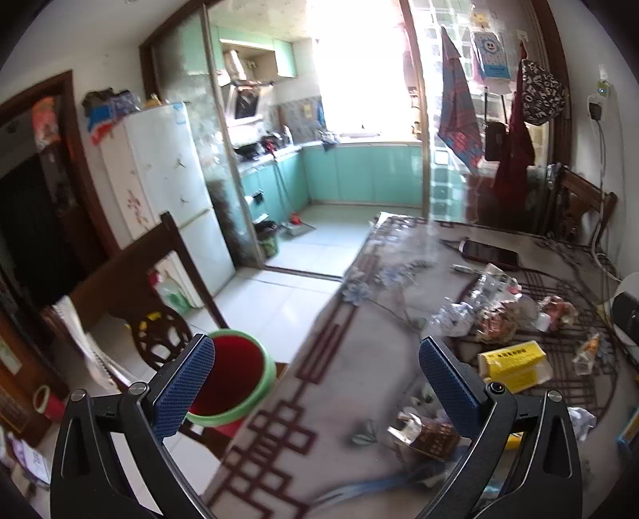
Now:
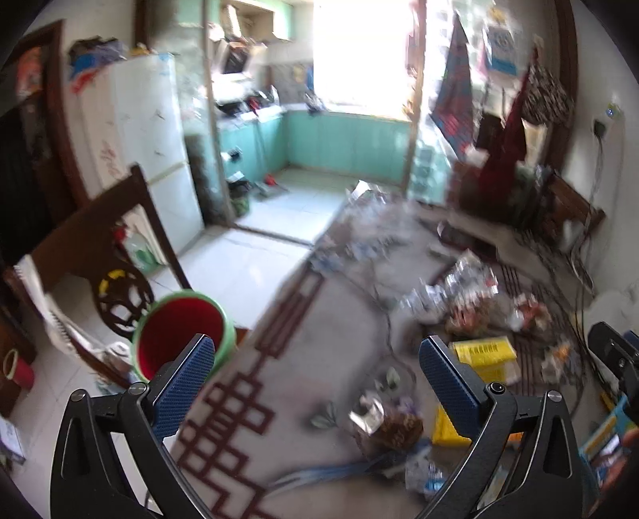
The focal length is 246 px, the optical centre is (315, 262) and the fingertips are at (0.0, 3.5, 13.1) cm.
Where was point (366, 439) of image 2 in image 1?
[405, 451]
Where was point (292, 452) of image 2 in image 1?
[335, 469]
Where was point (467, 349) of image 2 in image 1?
[496, 355]
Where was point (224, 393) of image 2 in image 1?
[268, 419]
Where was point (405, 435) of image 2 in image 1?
[442, 443]
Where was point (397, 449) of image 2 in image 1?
[436, 458]
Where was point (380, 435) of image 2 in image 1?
[418, 445]
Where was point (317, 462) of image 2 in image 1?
[359, 477]
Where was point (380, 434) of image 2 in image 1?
[418, 444]
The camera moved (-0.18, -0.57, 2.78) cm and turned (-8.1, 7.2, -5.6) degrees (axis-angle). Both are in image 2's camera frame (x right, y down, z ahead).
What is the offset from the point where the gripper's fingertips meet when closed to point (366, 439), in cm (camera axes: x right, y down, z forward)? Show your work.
Match in image 1: (405, 451)
Lens distortion: too large to triangulate
Estimated depth ~ 23.7 cm
Right of the camera ~ 6.2 cm
Down from the camera ~ 21.6 cm
From the fingertips = (right, down, depth) - fingertips = (6.2, 21.6, 23.7) - (0.0, 3.5, 13.1) = (6.2, 18.1, 10.6) cm
Would the fingertips close on that exact spot? no
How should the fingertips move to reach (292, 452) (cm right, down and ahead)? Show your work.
Match in image 1: (335, 469)
Lens distortion: too large to triangulate
Estimated depth ~ 22.6 cm
Right of the camera ~ -2.7 cm
Down from the camera ~ 22.5 cm
From the fingertips = (right, down, depth) - fingertips = (-2.7, 22.5, 22.6) - (0.0, 3.5, 13.1) = (-2.7, 19.0, 9.5) cm
Would the fingertips close on that exact spot? no
